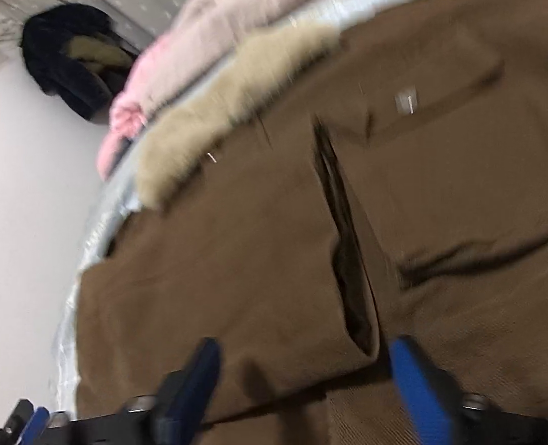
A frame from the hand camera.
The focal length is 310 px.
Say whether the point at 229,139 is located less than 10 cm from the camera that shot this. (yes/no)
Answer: No.
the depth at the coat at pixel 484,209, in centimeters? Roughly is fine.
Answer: 10 cm from the camera.
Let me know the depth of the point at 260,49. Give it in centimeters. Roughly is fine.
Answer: Close to 27 cm.
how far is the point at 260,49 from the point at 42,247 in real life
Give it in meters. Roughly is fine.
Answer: Straight line: 1.60 m.
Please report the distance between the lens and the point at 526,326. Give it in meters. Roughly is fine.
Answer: It's roughly 0.07 m from the lens.
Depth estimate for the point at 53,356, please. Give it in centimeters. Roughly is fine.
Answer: That's 56 cm.
